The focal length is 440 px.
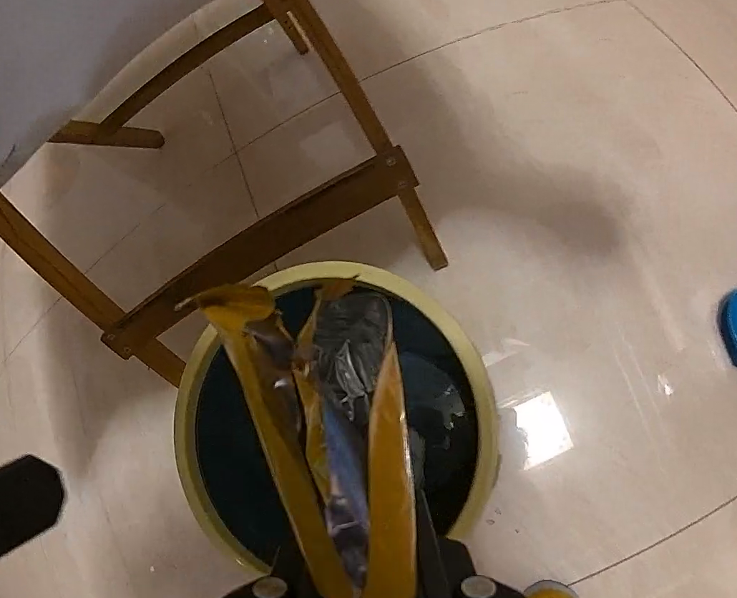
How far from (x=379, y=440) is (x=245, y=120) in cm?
77.6

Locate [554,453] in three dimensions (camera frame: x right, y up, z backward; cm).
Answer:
(21.6, -17.0, -44.8)

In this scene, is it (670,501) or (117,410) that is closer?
(670,501)

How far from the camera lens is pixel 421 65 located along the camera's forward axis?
64.1 cm

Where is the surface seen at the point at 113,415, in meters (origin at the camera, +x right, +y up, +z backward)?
(-0.448, -0.183, -0.653)

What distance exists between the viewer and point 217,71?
0.796m

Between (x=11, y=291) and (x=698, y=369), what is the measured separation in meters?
1.426

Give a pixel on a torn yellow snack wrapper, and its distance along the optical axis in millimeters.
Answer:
[363, 469], 68 millimeters

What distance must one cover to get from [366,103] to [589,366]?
1.227ft

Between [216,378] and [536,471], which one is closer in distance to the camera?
[216,378]

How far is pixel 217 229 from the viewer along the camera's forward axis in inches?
26.64

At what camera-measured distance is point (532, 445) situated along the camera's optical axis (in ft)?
1.504

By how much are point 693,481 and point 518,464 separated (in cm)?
23.3

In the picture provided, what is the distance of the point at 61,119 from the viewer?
0.107 metres

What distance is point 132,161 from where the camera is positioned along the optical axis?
2.648ft

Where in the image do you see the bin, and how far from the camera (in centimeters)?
[198, 469], 30.2 centimeters

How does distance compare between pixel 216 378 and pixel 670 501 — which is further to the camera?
pixel 670 501

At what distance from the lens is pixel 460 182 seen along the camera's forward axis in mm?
566

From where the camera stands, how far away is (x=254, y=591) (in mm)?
66
